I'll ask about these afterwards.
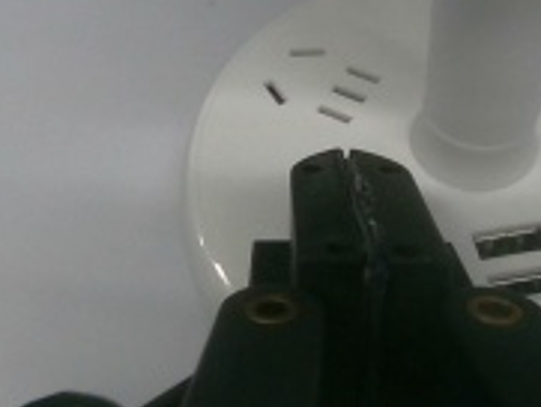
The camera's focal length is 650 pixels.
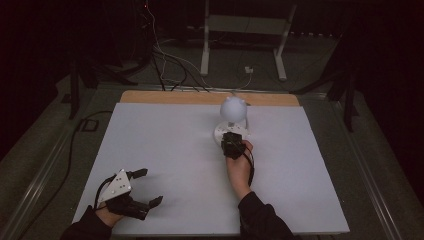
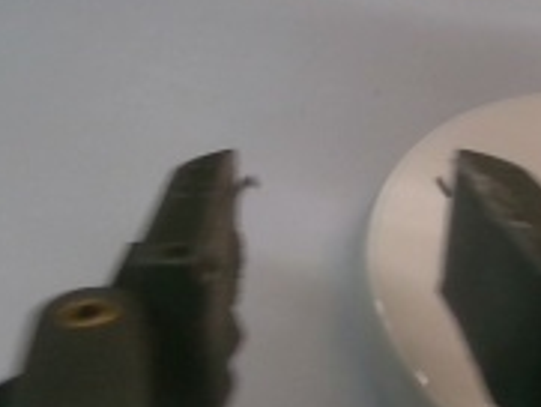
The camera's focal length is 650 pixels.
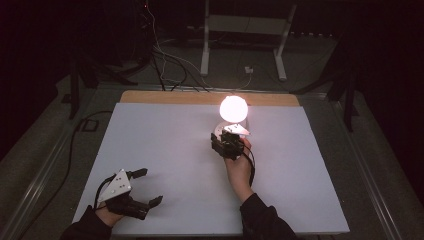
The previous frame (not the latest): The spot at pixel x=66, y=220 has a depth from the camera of 21.6 centimetres.
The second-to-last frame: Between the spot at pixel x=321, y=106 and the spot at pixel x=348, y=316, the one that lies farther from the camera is the spot at pixel x=321, y=106.
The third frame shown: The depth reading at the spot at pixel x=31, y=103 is 25.7 centimetres.
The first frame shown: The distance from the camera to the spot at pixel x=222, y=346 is 6.7 centimetres.
